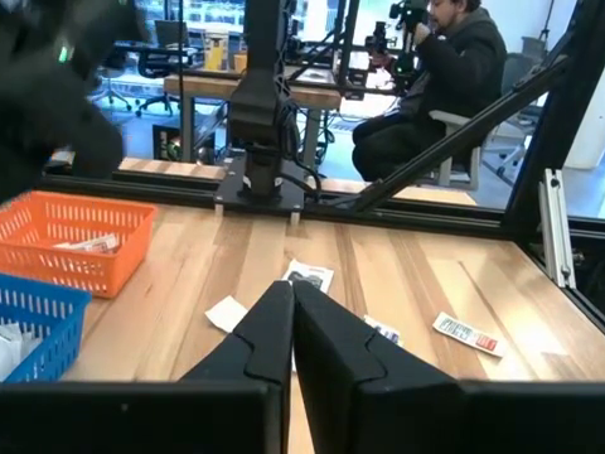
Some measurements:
Q1. Would cropping away the left half of the photo leave the red-print packet near <453, 328> in it?
A. no B. yes
A1. B. yes

Q2. Would pushing the red-print packet near <453, 328> toward the gripper mean moving it rightward in the camera's view?
A. yes B. no
A2. B. no

Q3. With pixel columns counted from the left edge, is the centre column minus the blue tray near <14, 300>'s column negative or positive?
A. positive B. negative
A3. A. positive

